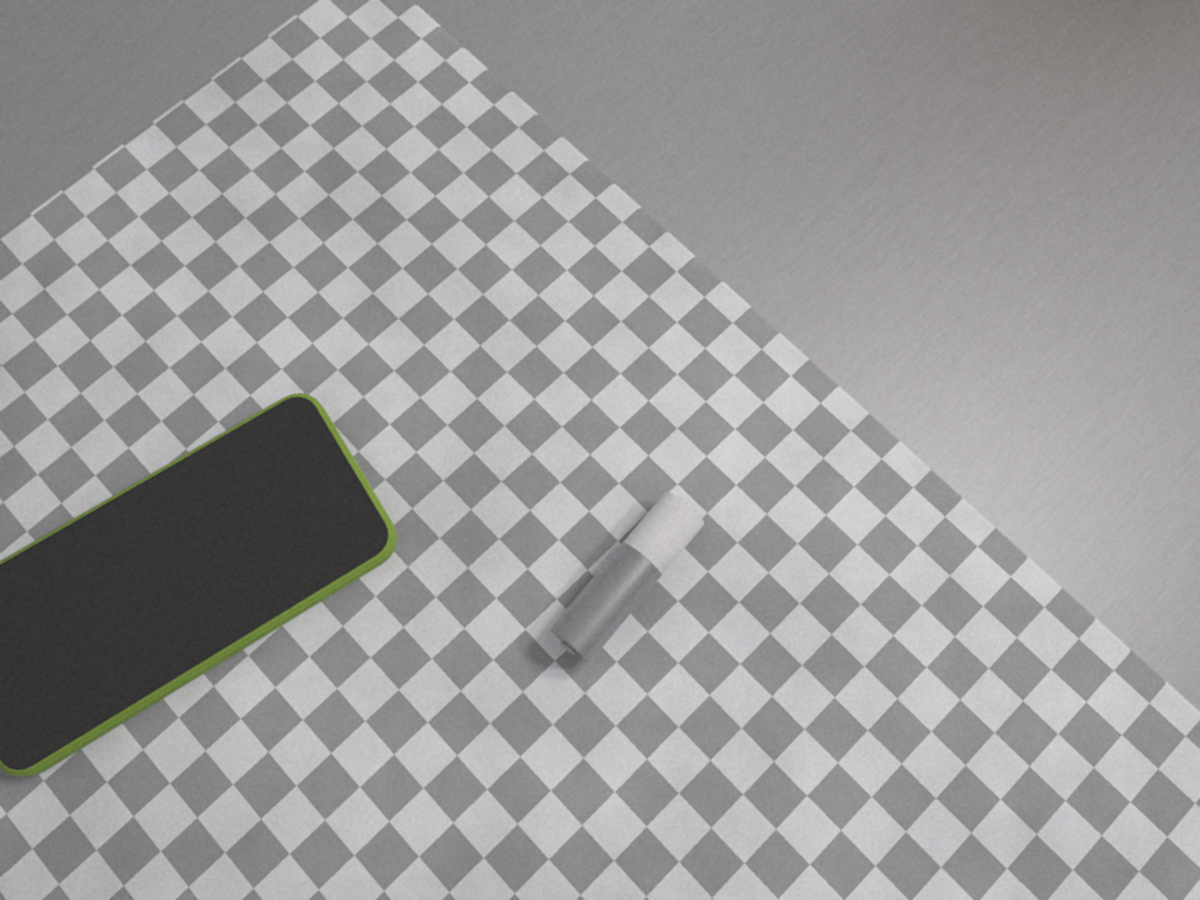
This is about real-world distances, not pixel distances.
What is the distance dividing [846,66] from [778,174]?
19.4cm

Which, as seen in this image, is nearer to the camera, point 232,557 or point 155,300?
point 232,557

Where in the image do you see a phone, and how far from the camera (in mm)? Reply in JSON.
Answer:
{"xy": [178, 577], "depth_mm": 369}

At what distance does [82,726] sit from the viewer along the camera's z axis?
1.163 ft

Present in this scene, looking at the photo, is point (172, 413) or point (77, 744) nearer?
point (77, 744)

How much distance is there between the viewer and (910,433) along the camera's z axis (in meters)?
1.24

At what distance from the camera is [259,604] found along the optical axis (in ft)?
1.20

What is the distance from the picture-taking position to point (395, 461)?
0.39 metres

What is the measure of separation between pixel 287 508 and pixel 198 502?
33mm

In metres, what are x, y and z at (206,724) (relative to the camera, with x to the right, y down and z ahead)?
(-0.139, 0.097, 0.362)

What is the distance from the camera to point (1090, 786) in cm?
35.3

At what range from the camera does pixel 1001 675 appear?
0.36m

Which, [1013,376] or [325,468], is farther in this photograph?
[1013,376]

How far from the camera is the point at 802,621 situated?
371mm

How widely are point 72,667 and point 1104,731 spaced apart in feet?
1.19

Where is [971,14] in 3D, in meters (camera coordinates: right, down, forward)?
(0.512, -0.600, 1.416)

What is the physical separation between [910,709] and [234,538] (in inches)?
9.82

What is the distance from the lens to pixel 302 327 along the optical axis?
407mm
